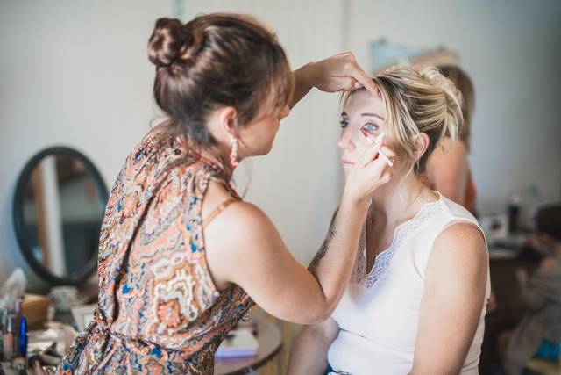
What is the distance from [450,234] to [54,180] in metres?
1.79

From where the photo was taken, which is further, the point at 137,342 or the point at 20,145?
the point at 20,145

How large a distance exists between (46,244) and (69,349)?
4.44 ft

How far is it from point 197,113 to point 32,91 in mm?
1612

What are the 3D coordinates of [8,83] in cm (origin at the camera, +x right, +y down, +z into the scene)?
(-109, -41, 224)

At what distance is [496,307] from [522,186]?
1389 mm

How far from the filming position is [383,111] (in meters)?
1.40

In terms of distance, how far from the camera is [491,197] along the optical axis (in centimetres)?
411

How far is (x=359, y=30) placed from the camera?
3.28 metres

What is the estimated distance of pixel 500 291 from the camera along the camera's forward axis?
10.9 feet

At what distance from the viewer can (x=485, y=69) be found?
157 inches

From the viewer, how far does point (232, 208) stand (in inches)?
36.7

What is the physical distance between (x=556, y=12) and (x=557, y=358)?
282cm

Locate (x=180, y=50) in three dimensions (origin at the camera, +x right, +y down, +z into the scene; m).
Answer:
(-0.17, -0.23, 0.94)

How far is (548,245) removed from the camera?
3182 mm

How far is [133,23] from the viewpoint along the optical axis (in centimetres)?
249

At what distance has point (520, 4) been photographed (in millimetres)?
4156

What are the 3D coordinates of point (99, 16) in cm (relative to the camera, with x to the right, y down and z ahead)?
(-78, -74, 241)

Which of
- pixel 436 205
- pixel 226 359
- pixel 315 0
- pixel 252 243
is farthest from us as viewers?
pixel 315 0

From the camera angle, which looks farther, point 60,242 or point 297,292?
point 60,242

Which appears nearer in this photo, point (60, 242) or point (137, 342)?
point (137, 342)

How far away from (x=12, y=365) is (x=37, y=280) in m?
1.05

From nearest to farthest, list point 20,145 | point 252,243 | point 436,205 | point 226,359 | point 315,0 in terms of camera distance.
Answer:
1. point 252,243
2. point 436,205
3. point 226,359
4. point 20,145
5. point 315,0
